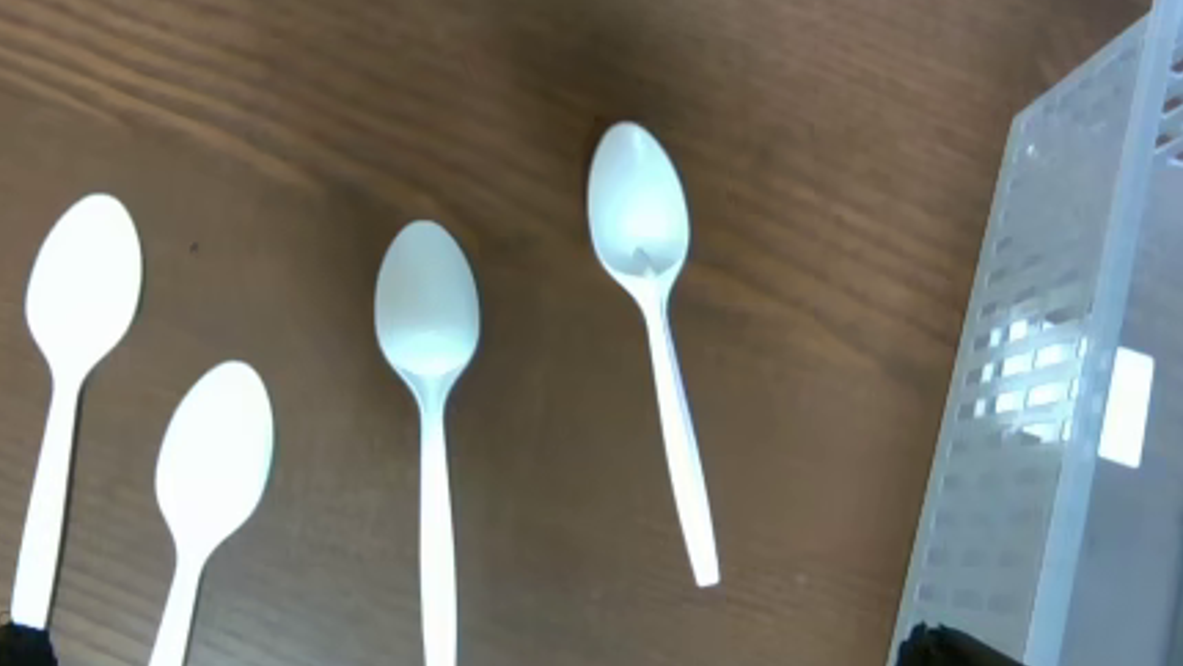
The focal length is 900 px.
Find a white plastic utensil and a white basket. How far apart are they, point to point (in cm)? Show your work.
White plastic utensil: at (636, 183), depth ≈ 32.9 cm
White basket: at (1132, 532), depth ≈ 33.5 cm
Gap across the image ≈ 23.0 cm
Depth gap = 33.5 - 32.9 = 0.6 cm
Total distance = sqrt(gap across the image^2 + depth gap^2) = sqrt(23.0^2 + 0.6^2) = 23.0 cm
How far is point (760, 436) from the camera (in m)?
0.330
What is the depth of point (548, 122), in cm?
34.2
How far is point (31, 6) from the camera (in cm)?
33.0
